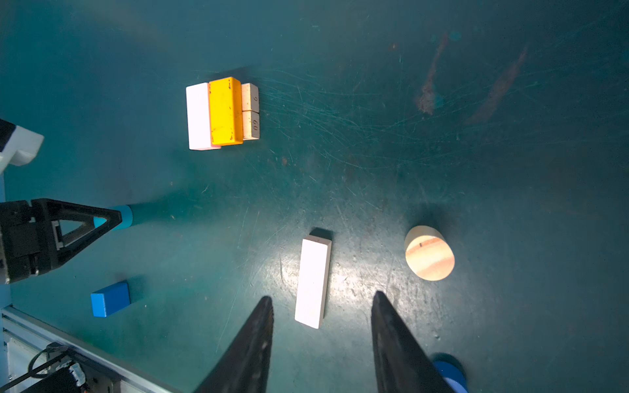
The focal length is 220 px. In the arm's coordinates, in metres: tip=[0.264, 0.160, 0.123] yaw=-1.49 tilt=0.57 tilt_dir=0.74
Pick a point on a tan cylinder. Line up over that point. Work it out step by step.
Tan cylinder: at (429, 252)
Spot straight below the gripper: (360, 237)
Gap right in the picture ≈ 0.052 m
Gap up in the picture ≈ 0.003 m
Picture right, in the arm's axes = (cos(yaw), sin(yaw)) = (cos(-1.49), sin(-1.49)) = (0.081, -0.997)
Picture up, in the arm's axes = (-sin(yaw), cos(yaw)) = (0.997, 0.081)
Move = gap right × picture right + gap up × picture up = 0.052 × (0.081, -0.997) + 0.003 × (0.997, 0.081) = (0.007, -0.052) m
Target = tip + move = (0.264, 0.160) + (0.007, -0.052) = (0.271, 0.108) m
Length of the move = √(0.007² + (-0.052)²) = 0.052 m
Lined up before the move (within 0.02 m)? 0.052 ≥ 0.02, so no
